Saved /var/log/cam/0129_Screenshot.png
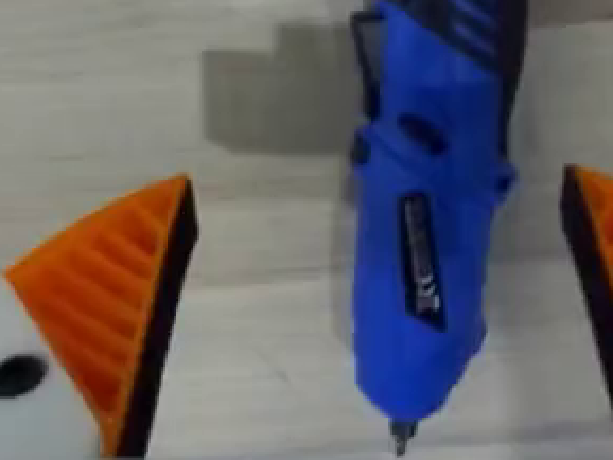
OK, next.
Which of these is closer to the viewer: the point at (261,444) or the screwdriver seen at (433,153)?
the screwdriver seen at (433,153)
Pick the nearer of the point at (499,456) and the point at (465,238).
the point at (465,238)
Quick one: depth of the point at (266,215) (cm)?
30.3 centimetres
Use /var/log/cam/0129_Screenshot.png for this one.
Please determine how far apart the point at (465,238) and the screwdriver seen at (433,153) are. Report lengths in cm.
3.3 centimetres
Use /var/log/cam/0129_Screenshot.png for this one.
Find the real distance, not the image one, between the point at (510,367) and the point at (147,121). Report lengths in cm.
17.7 centimetres
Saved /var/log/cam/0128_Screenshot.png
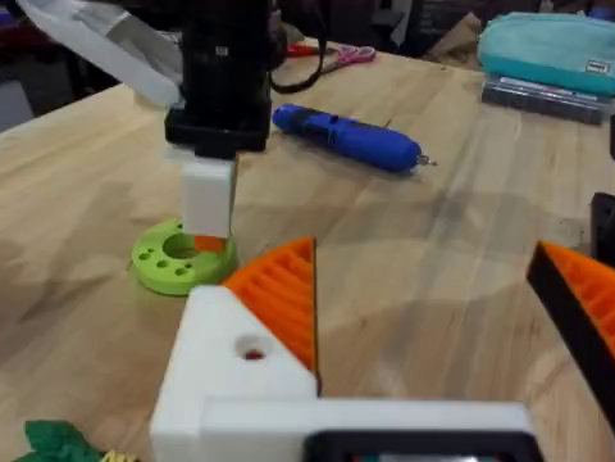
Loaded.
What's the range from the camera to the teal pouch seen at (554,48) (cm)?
71.8 centimetres
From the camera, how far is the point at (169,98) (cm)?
31.0 centimetres
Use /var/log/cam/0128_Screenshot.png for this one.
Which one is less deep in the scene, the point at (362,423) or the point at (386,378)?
the point at (362,423)
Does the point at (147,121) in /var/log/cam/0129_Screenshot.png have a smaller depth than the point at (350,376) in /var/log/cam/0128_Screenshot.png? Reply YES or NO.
YES
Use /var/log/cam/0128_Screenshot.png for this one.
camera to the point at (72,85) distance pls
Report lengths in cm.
262.9 centimetres
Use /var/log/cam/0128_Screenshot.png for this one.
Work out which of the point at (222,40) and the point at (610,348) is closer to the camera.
the point at (610,348)
